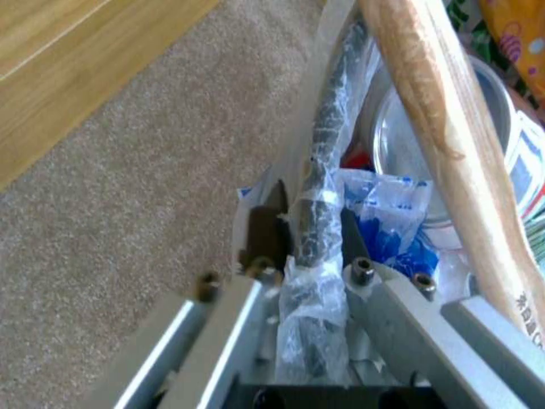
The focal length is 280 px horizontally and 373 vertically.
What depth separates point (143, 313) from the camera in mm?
287

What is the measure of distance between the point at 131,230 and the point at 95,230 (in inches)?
1.38

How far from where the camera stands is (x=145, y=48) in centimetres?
30.3

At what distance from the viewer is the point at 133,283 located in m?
0.288

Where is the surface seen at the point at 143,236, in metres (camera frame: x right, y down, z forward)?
(-0.136, 0.021, 0.297)

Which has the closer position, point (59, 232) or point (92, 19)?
point (92, 19)

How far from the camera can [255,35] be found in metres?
0.363

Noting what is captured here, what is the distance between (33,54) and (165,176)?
0.441 feet

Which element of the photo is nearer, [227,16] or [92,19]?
[92,19]

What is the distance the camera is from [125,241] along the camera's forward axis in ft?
0.957

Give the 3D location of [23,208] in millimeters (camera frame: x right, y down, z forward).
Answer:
(-246, -1, 273)

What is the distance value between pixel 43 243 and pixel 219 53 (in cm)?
24.8

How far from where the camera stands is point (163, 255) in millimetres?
299

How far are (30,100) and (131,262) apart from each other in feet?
0.454

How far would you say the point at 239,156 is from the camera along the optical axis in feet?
1.098

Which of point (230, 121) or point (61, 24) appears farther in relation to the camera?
point (230, 121)

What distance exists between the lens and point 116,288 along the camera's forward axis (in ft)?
0.929

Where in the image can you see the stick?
(455, 153)
